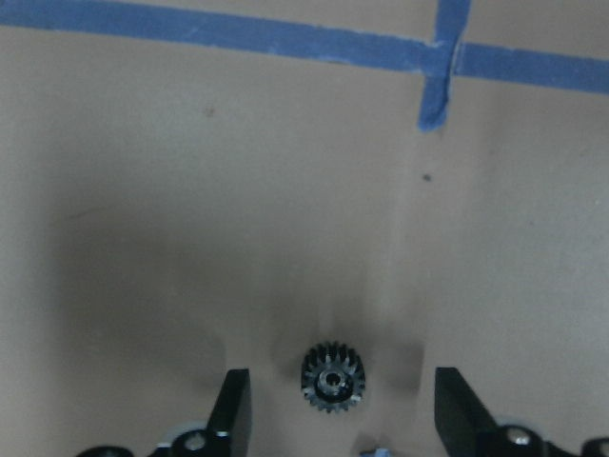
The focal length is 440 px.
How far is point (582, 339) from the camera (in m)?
0.16
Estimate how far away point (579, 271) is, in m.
0.15
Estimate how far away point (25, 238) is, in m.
0.15
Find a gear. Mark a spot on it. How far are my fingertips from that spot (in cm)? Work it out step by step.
Where the fingertips would meet: pixel (341, 388), depth ≈ 16.0 cm
Gear: pixel (333, 380), depth ≈ 15.1 cm
Ahead = object depth − fingertip depth = 15.1 − 16.0 = -0.9 cm
Right of the fingertips ≈ -0.3 cm
Down from the fingertips ≈ -0.6 cm
Straight-line distance = √(ahead² + right² + down²) = √((-0.9)² + (-0.3)² + (-0.6)²) = 1.1 cm
